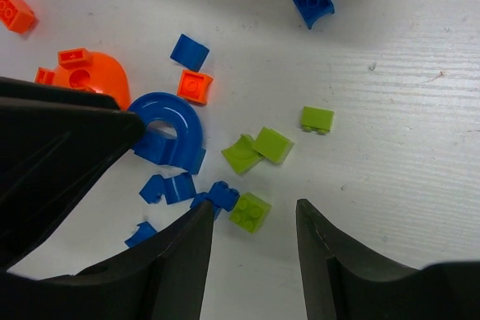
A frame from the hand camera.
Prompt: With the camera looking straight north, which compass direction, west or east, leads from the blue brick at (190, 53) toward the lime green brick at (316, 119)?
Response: east

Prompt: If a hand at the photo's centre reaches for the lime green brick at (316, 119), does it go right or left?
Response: right

